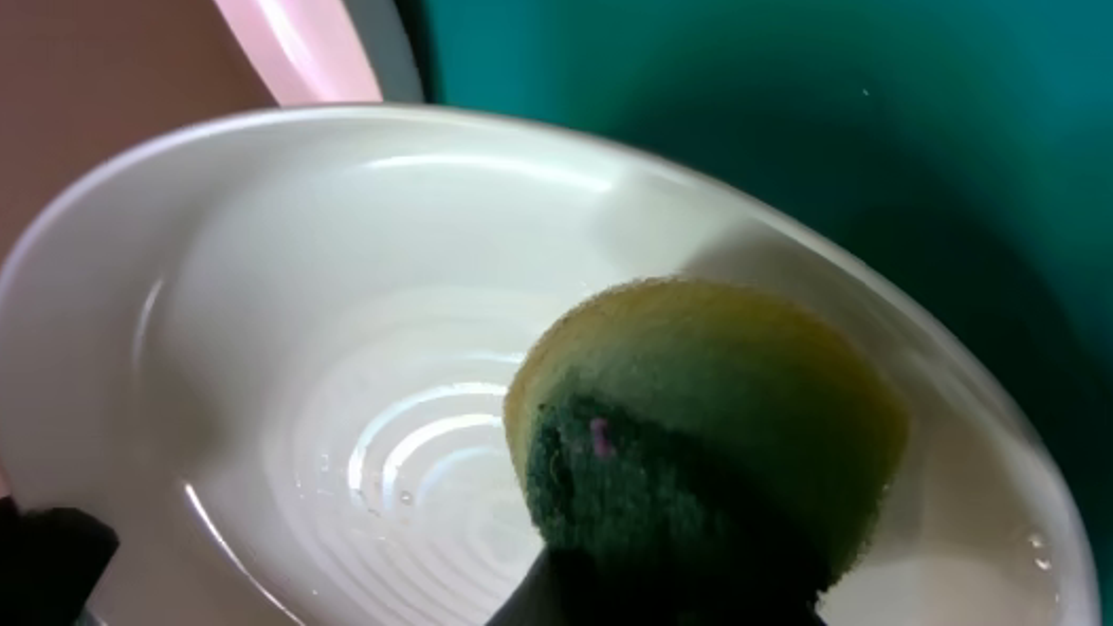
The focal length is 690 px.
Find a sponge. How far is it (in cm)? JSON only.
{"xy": [707, 417], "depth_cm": 6.5}
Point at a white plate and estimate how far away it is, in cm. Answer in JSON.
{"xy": [284, 288], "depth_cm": 10.9}
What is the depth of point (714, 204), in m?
0.075
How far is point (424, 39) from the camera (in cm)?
25.3
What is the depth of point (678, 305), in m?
0.072
